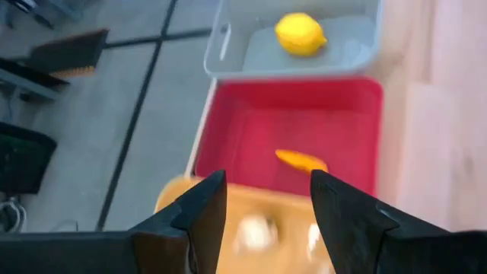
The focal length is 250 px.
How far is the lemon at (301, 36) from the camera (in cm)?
32.3
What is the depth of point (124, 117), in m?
1.787
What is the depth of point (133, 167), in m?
1.595
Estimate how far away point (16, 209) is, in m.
1.929
